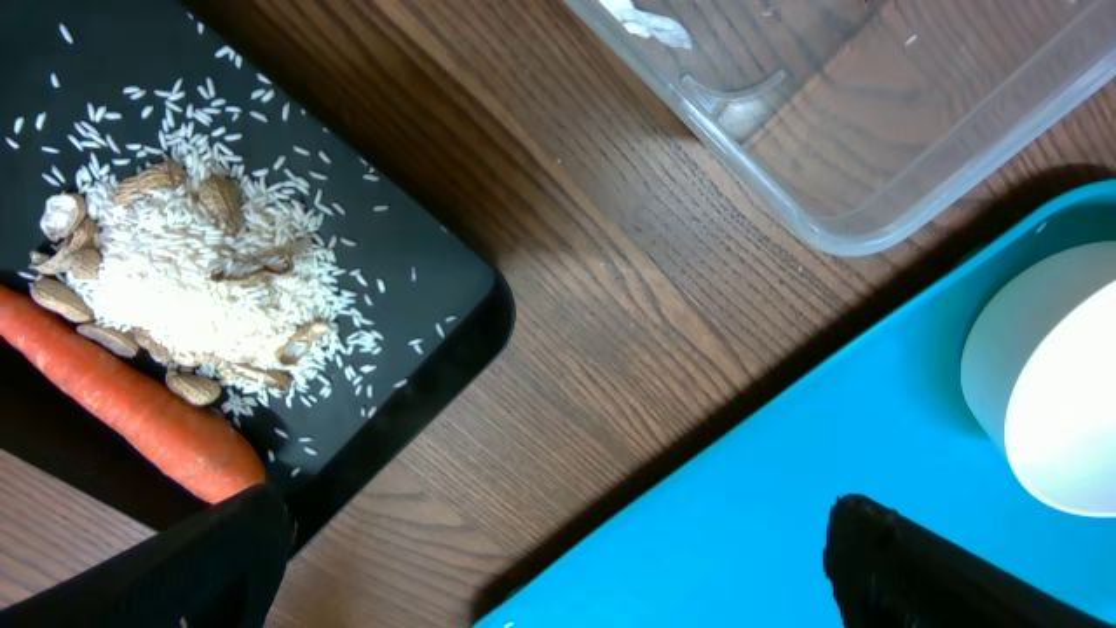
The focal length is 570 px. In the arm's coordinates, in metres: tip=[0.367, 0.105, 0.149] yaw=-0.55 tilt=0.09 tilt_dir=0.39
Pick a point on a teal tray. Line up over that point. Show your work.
Teal tray: at (703, 559)
Spot straight below the gripper: (540, 255)
Gap right in the picture ≈ 0.088 m
Gap up in the picture ≈ -0.172 m
Picture right, in the arm's axes = (cos(yaw), sin(yaw)) = (cos(-0.55), sin(-0.55)) = (0.853, -0.523)
Picture up, in the arm's axes = (-sin(yaw), cos(yaw)) = (0.523, 0.853)
Move = gap right × picture right + gap up × picture up = 0.088 × (0.853, -0.523) + (-0.172) × (0.523, 0.853) = (-0.015, -0.193) m
Target = tip + move = (0.367, 0.105) + (-0.015, -0.193) = (0.352, -0.088) m
Distance to move = √((-0.015)² + (-0.193)²) = 0.194 m
Already lined up (within 0.02 m)? 0.194 ≥ 0.02, so no
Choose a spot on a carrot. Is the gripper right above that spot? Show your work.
Carrot: at (176, 433)
Spot straight below the gripper: (540, 255)
Gap right in the picture ≈ -0.156 m
Gap up in the picture ≈ -0.072 m
Picture right, in the arm's axes = (cos(yaw), sin(yaw)) = (cos(-0.55), sin(-0.55)) = (0.853, -0.523)
Picture up, in the arm's axes = (-sin(yaw), cos(yaw)) = (0.523, 0.853)
Move = gap right × picture right + gap up × picture up = -0.156 × (0.853, -0.523) + (-0.072) × (0.523, 0.853) = (-0.171, 0.020) m
Target = tip + move = (0.367, 0.105) + (-0.171, 0.020) = (0.196, 0.125) m
Distance to move = √((-0.171)² + 0.020²) = 0.172 m
Lined up (within 0.02 m)? 0.172 ≥ 0.02, so no
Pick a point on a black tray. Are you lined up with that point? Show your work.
Black tray: at (145, 46)
Spot straight below the gripper: (540, 255)
Gap right in the picture ≈ -0.141 m
Gap up in the picture ≈ 0.078 m
Picture right, in the arm's axes = (cos(yaw), sin(yaw)) = (cos(-0.55), sin(-0.55)) = (0.853, -0.523)
Picture up, in the arm's axes = (-sin(yaw), cos(yaw)) = (0.523, 0.853)
Move = gap right × picture right + gap up × picture up = -0.141 × (0.853, -0.523) + 0.078 × (0.523, 0.853) = (-0.079, 0.140) m
Target = tip + move = (0.367, 0.105) + (-0.079, 0.140) = (0.288, 0.245) m
Distance to move = √((-0.079)² + 0.140²) = 0.161 m
Lined up (within 0.02 m)? 0.161 ≥ 0.02, so no
